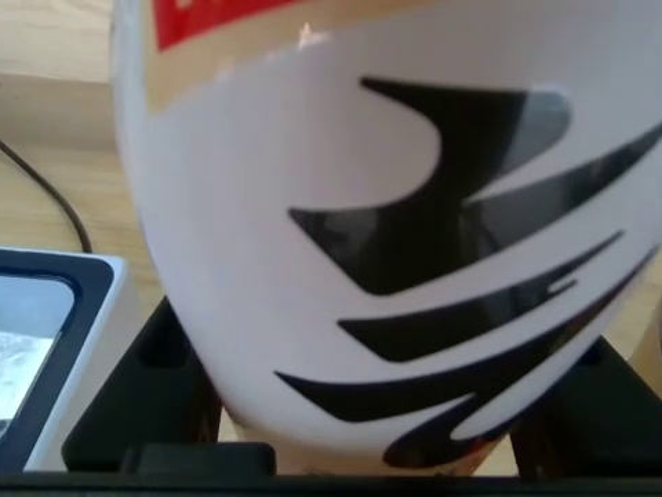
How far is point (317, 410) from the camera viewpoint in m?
0.069

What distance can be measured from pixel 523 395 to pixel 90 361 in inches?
5.05

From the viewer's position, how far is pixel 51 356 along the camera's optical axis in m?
0.135

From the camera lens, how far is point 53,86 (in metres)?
0.435

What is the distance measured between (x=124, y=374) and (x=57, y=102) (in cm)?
42.6

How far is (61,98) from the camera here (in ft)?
1.366

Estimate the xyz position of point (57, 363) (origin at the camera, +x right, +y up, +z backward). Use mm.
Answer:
(-83, -35, -133)

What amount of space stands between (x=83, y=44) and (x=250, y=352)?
472mm

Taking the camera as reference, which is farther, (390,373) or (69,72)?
(69,72)

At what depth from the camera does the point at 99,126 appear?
384 mm

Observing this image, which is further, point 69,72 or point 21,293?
point 69,72

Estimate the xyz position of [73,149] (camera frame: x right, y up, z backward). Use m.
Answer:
(-0.204, 0.078, -0.351)

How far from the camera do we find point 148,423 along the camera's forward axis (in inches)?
2.74

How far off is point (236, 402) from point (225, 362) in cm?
1.1

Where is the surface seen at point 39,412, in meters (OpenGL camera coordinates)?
(-0.081, -0.045, -0.122)

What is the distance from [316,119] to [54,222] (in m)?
0.298

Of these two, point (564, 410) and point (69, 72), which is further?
point (69, 72)

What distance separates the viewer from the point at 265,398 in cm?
7.1

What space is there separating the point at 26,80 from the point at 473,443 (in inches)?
20.71

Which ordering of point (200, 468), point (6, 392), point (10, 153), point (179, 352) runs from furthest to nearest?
point (10, 153) > point (6, 392) > point (179, 352) > point (200, 468)

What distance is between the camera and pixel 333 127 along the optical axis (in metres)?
0.045

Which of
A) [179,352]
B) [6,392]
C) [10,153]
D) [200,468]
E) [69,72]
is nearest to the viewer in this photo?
[200,468]

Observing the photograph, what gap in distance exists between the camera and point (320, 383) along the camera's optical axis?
64mm
